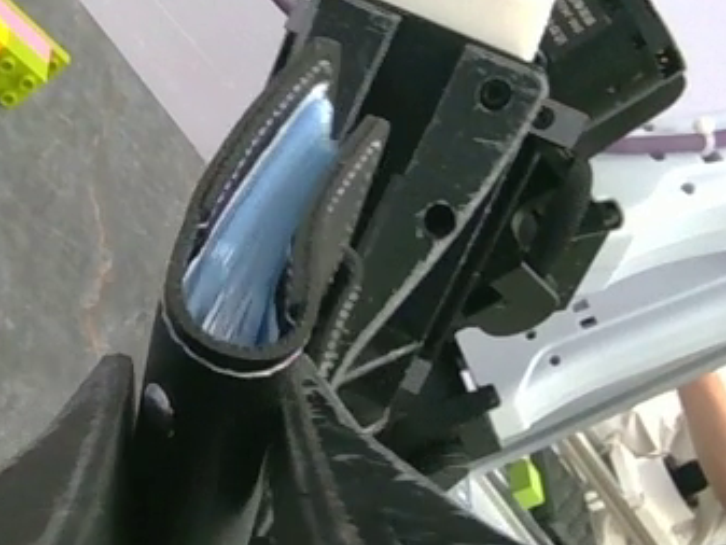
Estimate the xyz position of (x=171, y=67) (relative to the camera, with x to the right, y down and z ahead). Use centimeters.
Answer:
(-16.0, -17.0, 75.8)

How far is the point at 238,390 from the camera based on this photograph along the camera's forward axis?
0.402 ft

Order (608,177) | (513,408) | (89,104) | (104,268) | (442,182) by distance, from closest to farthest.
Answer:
(442,182) → (608,177) → (513,408) → (104,268) → (89,104)

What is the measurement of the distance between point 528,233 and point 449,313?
0.354 feet

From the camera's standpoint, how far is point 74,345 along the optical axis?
47.0cm

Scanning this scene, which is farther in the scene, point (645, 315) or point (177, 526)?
point (645, 315)

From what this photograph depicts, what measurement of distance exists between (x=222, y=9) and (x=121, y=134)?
0.516 ft

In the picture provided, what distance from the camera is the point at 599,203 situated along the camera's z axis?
0.383m

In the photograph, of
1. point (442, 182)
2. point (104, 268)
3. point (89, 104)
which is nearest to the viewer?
point (442, 182)

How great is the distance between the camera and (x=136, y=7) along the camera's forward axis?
0.735 m

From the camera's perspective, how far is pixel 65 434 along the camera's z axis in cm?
10.3

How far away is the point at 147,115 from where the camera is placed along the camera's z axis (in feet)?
2.310

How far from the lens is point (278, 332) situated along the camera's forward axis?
0.129m

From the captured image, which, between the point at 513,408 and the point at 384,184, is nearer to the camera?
the point at 384,184

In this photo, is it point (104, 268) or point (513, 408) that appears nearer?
point (513, 408)

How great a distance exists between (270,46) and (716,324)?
1.349ft

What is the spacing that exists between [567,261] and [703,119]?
0.311 feet

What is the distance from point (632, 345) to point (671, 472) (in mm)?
1128

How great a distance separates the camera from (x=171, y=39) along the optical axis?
74.7 centimetres

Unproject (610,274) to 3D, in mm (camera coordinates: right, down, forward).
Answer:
(100, 1, 404)

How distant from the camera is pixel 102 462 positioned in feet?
0.324

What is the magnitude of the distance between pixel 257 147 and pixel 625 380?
16.11 inches

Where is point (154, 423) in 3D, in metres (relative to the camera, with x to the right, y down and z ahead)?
(-0.029, 0.021, 0.126)
